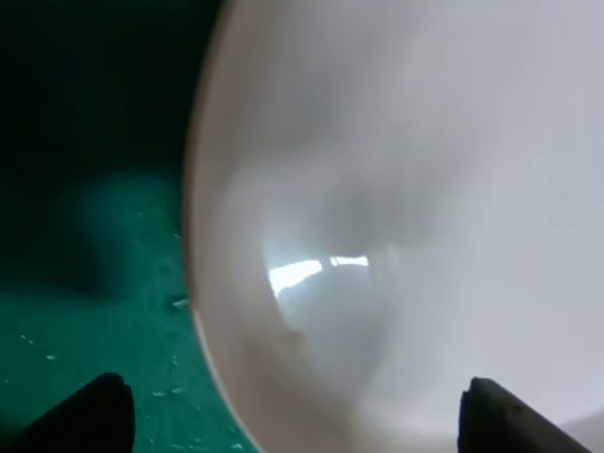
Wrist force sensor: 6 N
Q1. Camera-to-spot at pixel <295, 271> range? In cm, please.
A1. 12.0

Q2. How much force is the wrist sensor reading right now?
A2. 6 N

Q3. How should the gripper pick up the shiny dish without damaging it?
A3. Grip it gently by the rim and keep it level, since it may be slippery or breakable.

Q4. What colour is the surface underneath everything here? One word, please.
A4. Green

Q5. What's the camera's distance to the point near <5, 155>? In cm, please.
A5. 9.6

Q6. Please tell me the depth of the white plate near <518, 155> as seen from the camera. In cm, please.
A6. 12.1

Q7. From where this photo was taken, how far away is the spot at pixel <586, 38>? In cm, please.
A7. 11.3

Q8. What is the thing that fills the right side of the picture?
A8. A glossy white plate or shallow bowl

